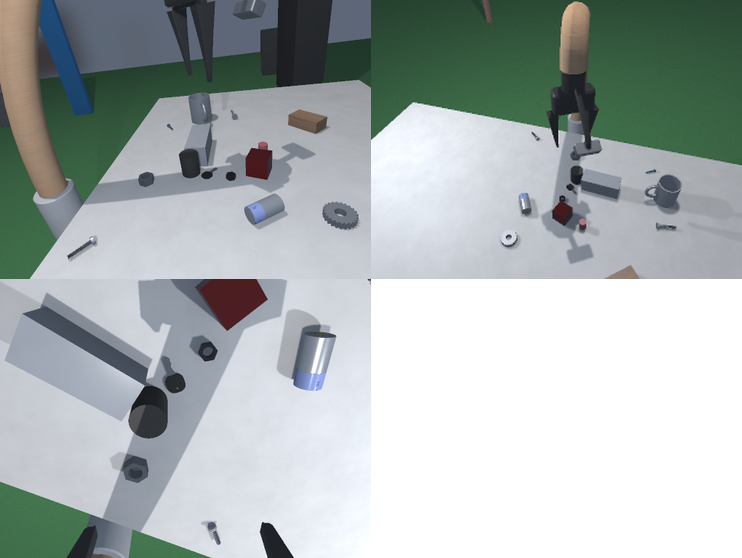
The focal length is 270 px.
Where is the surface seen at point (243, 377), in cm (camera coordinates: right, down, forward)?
(7.2, -5.2, 33.2)

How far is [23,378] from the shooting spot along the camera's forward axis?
31.8cm

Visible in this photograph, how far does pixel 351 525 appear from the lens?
0.48m

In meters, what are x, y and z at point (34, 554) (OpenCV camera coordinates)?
(-0.801, 0.720, 1.412)

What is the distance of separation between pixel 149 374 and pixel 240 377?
113 millimetres

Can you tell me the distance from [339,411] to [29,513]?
54.70 inches

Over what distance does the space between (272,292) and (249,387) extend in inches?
4.32

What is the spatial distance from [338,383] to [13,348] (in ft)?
1.22

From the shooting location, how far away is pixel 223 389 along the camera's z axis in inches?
13.33

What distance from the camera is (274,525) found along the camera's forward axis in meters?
0.47

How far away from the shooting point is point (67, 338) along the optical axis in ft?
0.82

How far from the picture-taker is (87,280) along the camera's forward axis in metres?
0.27

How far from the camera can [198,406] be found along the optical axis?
34.9 centimetres

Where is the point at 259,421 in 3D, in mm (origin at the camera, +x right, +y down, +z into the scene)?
(102, 5, 365)

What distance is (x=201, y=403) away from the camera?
34.7cm

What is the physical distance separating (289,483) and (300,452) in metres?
0.06

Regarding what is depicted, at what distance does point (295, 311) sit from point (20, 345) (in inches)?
11.28

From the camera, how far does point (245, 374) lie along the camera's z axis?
0.33 metres
